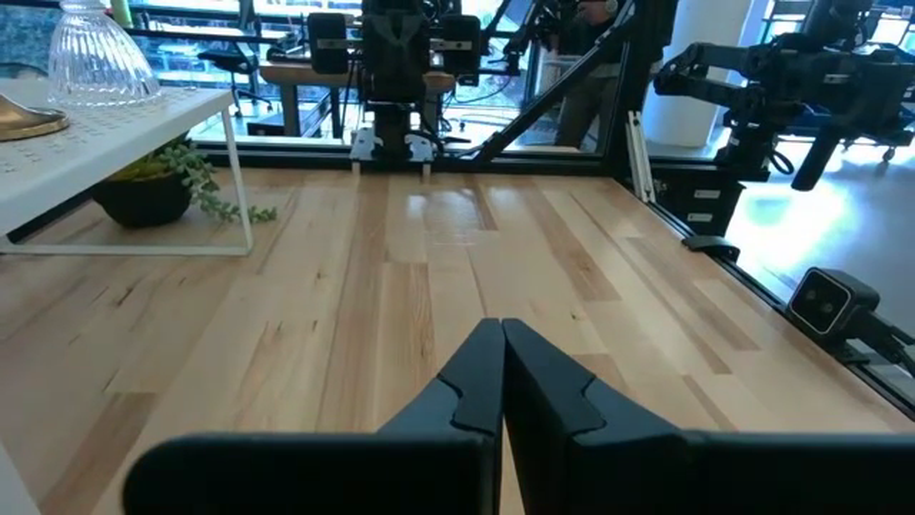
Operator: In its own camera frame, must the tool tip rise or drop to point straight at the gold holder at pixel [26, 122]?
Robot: Pointing the TCP at the gold holder means moving it in the image up.
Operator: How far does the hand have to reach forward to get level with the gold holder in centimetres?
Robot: The along-axis distance from the fingertips to the gold holder works out to 15.9 cm.
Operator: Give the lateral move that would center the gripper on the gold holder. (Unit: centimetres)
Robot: Taken left-right from the claw, the gold holder is located 24.3 cm left.
